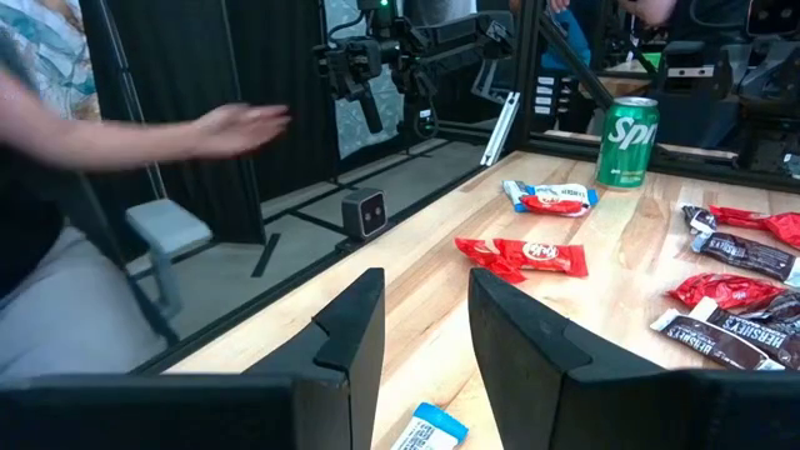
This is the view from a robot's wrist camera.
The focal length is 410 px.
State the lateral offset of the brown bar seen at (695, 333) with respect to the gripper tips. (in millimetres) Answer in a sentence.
The off-center distance of the brown bar seen at (695, 333) from the gripper centerline is 214 millimetres to the right.
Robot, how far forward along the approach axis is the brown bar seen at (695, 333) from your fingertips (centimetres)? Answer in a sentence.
Along the gripper's pointing direction, the brown bar seen at (695, 333) lies ahead of the fingertips by 16.0 centimetres.
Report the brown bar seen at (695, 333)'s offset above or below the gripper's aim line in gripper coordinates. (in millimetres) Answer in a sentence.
The TCP, moving up or down in the end effector's frame to center on the brown bar seen at (695, 333), needs to go 129 millimetres down.
